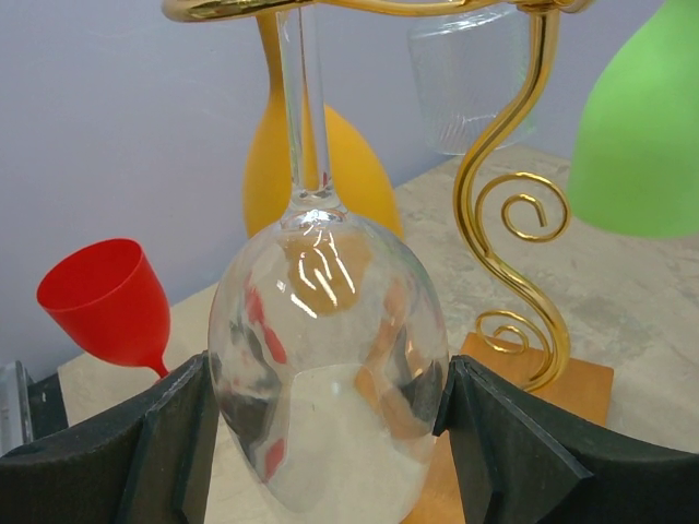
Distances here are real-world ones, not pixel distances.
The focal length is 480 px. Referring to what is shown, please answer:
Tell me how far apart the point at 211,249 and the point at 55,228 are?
6.93 inches

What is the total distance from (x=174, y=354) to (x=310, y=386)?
17.36 inches

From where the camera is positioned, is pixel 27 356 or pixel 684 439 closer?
pixel 684 439

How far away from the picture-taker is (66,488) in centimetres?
7.1

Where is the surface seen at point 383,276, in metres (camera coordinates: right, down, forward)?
(0.009, 0.004, 0.119)

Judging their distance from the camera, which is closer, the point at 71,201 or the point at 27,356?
the point at 71,201

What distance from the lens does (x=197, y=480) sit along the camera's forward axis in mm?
115

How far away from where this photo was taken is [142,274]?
0.357 m

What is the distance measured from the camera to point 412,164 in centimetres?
72.9

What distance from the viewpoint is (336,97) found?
613mm

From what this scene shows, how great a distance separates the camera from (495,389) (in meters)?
0.117

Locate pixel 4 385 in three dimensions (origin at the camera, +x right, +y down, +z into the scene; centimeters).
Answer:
(-38.4, 13.8, 51.5)

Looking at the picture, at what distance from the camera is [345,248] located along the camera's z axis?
11.6 centimetres

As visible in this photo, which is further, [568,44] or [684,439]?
[568,44]

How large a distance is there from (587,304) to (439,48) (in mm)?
317

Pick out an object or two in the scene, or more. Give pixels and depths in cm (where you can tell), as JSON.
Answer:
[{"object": "rack", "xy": [524, 286], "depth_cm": 24.0}, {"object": "clear wine glass", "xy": [330, 361]}, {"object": "grey wall", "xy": [35, 131], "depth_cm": 45.1}]

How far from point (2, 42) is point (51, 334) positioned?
0.311m

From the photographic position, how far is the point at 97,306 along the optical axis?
33.1cm
